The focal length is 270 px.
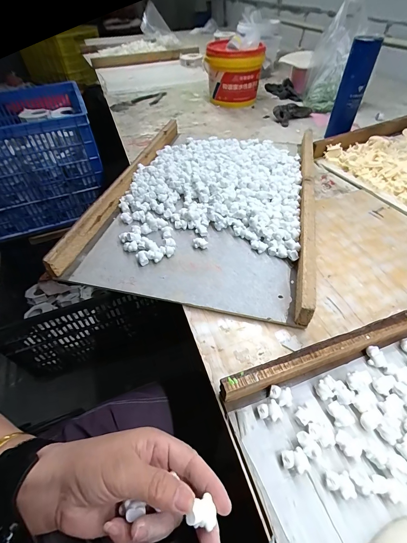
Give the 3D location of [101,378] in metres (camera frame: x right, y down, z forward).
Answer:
(-0.426, 0.447, 1.125)

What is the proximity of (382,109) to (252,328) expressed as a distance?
1.061 metres

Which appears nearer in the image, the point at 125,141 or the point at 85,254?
the point at 85,254

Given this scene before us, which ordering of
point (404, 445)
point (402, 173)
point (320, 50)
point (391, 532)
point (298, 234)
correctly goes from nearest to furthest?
1. point (391, 532)
2. point (404, 445)
3. point (298, 234)
4. point (402, 173)
5. point (320, 50)

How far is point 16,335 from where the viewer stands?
0.854m

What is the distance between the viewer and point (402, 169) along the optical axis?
59.9 cm

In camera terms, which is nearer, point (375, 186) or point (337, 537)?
point (337, 537)

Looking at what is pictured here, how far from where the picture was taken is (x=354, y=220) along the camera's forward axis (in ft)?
1.745

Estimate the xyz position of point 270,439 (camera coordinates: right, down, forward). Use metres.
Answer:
(0.071, 0.177, 0.284)

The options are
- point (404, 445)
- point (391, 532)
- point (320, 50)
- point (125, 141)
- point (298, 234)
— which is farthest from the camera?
point (320, 50)

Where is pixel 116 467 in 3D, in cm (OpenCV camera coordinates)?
(-6.5, 14.6, 20.0)

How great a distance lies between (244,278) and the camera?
0.420 meters

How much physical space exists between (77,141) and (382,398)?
1.069 m

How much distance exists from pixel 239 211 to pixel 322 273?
184 millimetres

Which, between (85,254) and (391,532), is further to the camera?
(85,254)

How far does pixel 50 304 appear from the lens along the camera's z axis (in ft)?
3.883

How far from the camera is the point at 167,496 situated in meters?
0.193

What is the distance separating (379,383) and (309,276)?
14.8 cm

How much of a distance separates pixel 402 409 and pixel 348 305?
0.143 m

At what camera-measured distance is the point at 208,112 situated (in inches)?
37.17

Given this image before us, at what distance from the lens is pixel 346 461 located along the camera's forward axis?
26.7cm

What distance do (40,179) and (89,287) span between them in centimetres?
47.6

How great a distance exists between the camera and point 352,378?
0.299 meters
